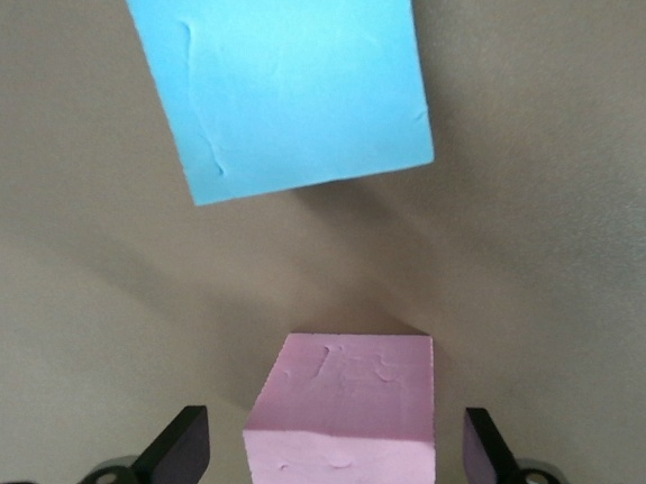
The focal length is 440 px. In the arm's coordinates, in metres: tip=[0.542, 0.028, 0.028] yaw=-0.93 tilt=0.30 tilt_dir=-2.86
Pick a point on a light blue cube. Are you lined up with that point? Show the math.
Light blue cube: pixel (291, 89)
Where the gripper would land: (335, 432)
Gap right in the picture ≈ 0.000 m
Gap up in the picture ≈ 0.120 m
Picture right, in the arm's axes = (cos(yaw), sin(yaw)) = (cos(-0.93), sin(-0.93)) = (0.598, -0.802)
Picture up, in the arm's axes = (-sin(yaw), cos(yaw)) = (0.802, 0.598)
Move = gap right × picture right + gap up × picture up = 0.000 × (0.598, -0.802) + 0.120 × (0.802, 0.598) = (0.096, 0.072) m
New position = tip + move = (0.542, 0.028) + (0.096, 0.072) = (0.638, 0.100) m
Length of the move = √(0.096² + 0.072²) = 0.120 m
Lined up (within 0.02 m)? 0.120 ≥ 0.02, so no
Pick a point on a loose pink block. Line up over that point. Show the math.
Loose pink block: pixel (348, 420)
Where the gripper would land: (335, 432)
Gap right in the picture ≈ 0.007 m
Gap up in the picture ≈ 0.018 m
Picture right, in the arm's axes = (cos(yaw), sin(yaw)) = (cos(-0.93), sin(-0.93)) = (0.598, -0.802)
Picture up, in the arm's axes = (-sin(yaw), cos(yaw)) = (0.802, 0.598)
Move = gap right × picture right + gap up × picture up = 0.007 × (0.598, -0.802) + 0.018 × (0.802, 0.598) = (0.019, 0.005) m
New position = tip + move = (0.542, 0.028) + (0.019, 0.005) = (0.561, 0.033) m
Length of the move = √(0.019² + 0.005²) = 0.01965 m
Lined up before the move (within 0.02 m)? 0.01965 < 0.02, so yes
